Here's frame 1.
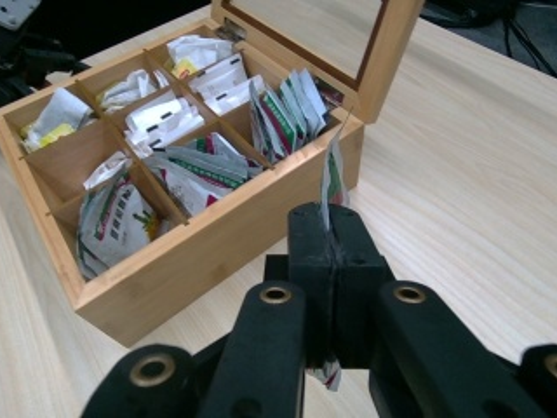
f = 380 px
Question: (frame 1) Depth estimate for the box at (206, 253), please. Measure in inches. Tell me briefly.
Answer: Somewhere near 10.2 inches.

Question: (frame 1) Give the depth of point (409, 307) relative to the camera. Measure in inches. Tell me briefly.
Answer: Depth: 2.6 inches.

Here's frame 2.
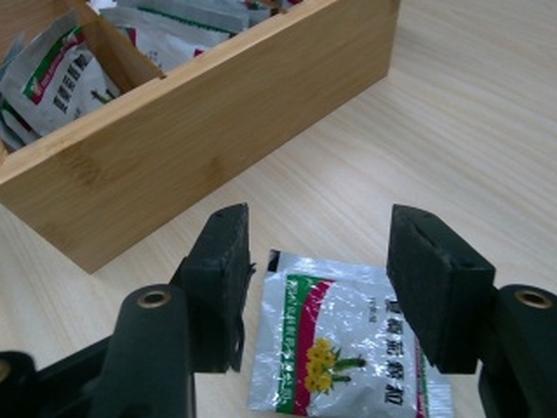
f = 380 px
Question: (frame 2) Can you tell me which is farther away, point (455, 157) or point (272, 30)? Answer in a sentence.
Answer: Point (455, 157) lies farther out.

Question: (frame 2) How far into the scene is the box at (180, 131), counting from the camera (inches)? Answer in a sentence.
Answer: It's roughly 7.0 inches from the lens.

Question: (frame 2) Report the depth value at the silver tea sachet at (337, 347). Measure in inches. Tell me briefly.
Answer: About 6.2 inches.

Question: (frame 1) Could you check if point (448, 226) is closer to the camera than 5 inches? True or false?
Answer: False.

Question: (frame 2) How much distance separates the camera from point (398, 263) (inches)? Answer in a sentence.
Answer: I'd say 3.7 inches.

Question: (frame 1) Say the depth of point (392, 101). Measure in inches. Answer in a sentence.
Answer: Point (392, 101) sits about 16.0 inches away.

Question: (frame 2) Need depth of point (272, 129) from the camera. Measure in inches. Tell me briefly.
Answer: Close to 8.7 inches.

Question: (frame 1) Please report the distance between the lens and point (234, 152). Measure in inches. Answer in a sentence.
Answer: Point (234, 152) sits about 10.8 inches away.

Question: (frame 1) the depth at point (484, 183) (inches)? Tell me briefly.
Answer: Depth: 13.1 inches.

